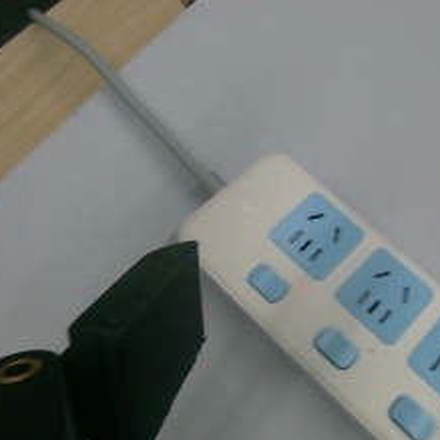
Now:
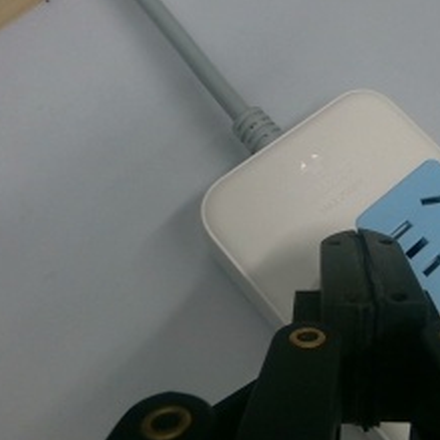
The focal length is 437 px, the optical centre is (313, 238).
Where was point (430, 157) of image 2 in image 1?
[314, 191]
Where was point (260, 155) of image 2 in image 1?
[211, 201]
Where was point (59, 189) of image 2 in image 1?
[93, 234]
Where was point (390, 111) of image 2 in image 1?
[289, 165]
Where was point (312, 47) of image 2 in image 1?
[248, 123]
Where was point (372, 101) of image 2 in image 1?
[278, 161]
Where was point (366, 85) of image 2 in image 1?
[285, 144]
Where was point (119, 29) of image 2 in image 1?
[121, 126]
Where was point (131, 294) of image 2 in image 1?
hidden
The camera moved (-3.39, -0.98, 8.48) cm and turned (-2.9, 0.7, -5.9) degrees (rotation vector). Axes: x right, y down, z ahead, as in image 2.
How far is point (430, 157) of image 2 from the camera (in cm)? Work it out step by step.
In image 1: (314, 191)
Lens distortion: small
Without the rotation = (314, 191) rotated by (2.9, -0.7, 5.9) degrees = (315, 169)
Shift in x = 315 - 430 = -115 px
Pixels from centre = 315 - 313 = 2 px
Depth = (focal length × move right - pixels from centre × move ahead) / shift = (437 × (-3.39) - 2 × 8.48) / (-115) = (-1481.43 - 16.96) / (-115) = -1498.39 / (-115) = 13.0 cm
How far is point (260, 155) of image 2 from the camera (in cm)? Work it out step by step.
In image 1: (211, 201)
Lens distortion: small
Without the rotation = (211, 201) rotated by (2.9, -0.7, 5.9) degrees = (210, 168)
Shift in x = 210 - 260 = -50 px
Pixels from centre = 210 - 313 = -103 px
Depth = (focal length × move right - pixels from centre × move ahead) / shift = (437 × (-3.39) - (-103) × 8.48) / (-50) = (-1481.43 - (-873.44)) / (-50) = -607.99 / (-50) = 12.2 cm
